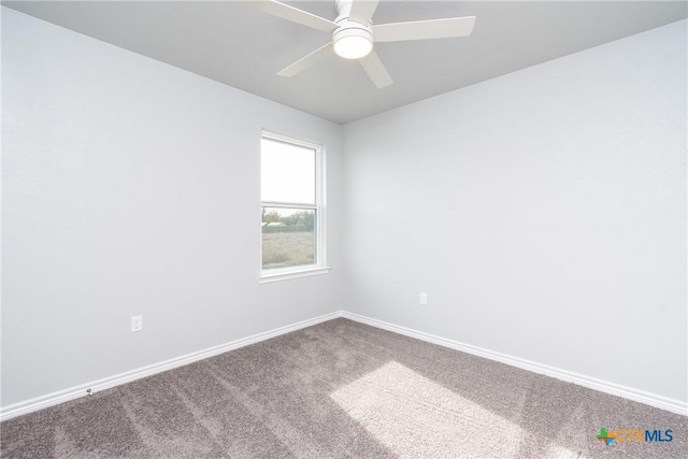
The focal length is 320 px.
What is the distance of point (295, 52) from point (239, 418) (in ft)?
8.07

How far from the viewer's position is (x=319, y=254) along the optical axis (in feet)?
12.5

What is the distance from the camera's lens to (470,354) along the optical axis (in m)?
2.83

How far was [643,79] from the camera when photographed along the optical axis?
206 centimetres

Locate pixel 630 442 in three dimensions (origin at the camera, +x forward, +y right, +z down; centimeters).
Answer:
(169, 153, 114)

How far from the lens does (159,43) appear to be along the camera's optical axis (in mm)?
2215

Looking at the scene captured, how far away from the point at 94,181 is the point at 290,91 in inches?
68.7

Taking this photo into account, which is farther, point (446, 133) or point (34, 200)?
point (446, 133)

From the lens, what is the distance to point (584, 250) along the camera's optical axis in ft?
7.50

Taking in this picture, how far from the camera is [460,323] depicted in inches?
115

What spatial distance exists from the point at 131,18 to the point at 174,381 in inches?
96.0

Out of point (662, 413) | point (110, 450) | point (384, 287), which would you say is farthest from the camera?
point (384, 287)

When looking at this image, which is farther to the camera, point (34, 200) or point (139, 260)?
point (139, 260)

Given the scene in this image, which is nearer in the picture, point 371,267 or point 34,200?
point 34,200

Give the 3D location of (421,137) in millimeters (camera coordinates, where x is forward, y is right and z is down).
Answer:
(3189, 785, -931)

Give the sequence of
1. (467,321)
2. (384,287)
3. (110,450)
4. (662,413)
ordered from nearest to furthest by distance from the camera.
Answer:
(110,450), (662,413), (467,321), (384,287)

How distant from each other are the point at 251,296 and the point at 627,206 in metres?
3.05

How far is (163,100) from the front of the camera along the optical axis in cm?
249

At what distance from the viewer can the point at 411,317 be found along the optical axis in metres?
3.29

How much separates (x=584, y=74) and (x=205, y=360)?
3652 millimetres

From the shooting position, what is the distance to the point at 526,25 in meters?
1.99

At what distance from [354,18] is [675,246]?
2349 mm

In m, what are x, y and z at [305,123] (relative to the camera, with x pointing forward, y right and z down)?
(3.55, -0.43, -1.19)
